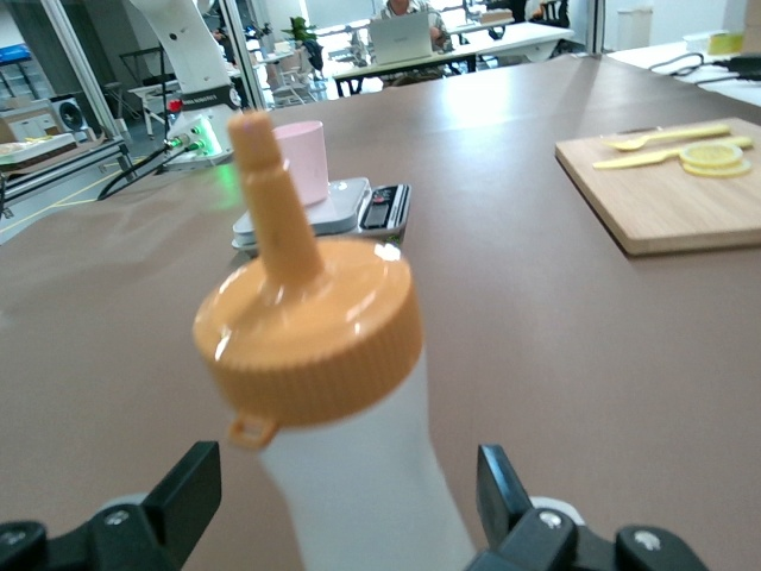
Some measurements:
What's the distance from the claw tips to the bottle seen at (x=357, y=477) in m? Something like 0.063 metres.
